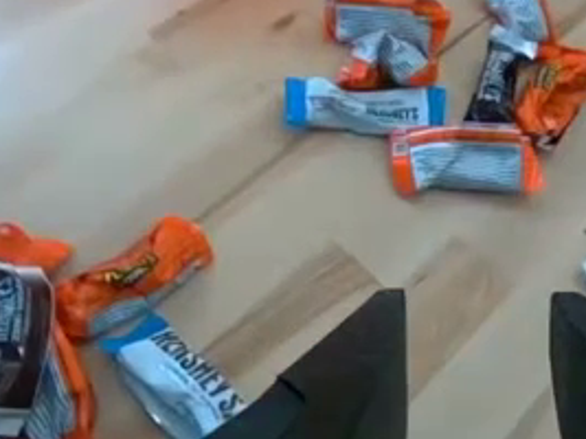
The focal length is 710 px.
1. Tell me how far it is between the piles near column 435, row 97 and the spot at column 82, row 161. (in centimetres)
19.6
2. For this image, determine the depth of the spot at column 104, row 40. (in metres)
0.439
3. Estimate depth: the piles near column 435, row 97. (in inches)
15.9
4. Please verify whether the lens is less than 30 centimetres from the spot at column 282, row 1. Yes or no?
No
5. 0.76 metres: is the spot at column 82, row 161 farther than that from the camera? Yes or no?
No
